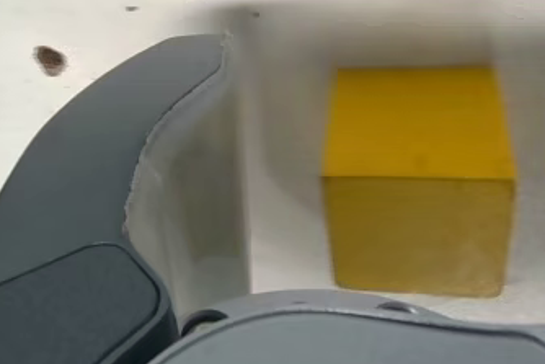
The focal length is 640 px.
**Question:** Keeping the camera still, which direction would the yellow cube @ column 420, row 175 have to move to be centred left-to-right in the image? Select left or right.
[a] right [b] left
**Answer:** b

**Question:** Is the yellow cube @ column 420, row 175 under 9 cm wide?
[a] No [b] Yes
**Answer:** b

